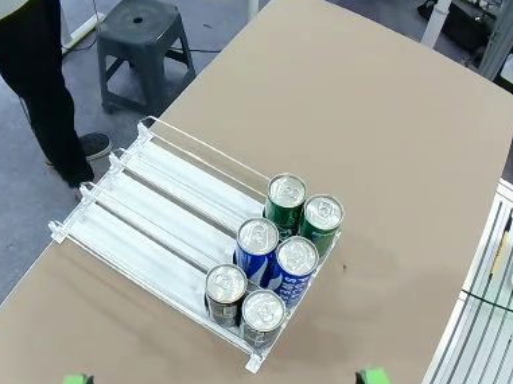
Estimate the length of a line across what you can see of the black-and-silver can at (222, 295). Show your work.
True size ≈ 4.7 cm
Edges: (205, 295), (244, 295)
Size in pixels = 244 − 205 = 39 px
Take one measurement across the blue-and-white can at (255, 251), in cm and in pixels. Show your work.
True size ≈ 4.6 cm
Edges: (236, 249), (274, 254)
Size in pixels = √((274 − 236)² + (254 − 249)²) = 38 px
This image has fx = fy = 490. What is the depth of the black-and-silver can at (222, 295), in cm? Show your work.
Distance from the camera = focal length × true size / size in pixels = 490 × 4.7 / 39 = 59.1 cm
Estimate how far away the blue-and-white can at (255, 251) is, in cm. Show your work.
Distance from the camera = focal length × true size / size in pixels = 490 × 4.6 / 38 = 59.3 cm
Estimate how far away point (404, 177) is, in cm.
80.3
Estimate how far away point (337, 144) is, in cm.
82.9
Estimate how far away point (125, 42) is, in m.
1.611
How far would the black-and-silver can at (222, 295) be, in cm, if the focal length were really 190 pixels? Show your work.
Distance from the camera = focal length × true size / size in pixels = 190 × 4.7 / 39 = 22.9 cm
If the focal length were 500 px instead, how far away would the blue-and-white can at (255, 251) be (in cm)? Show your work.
Distance from the camera = focal length × true size / size in pixels = 500 × 4.6 / 38 = 60.5 cm
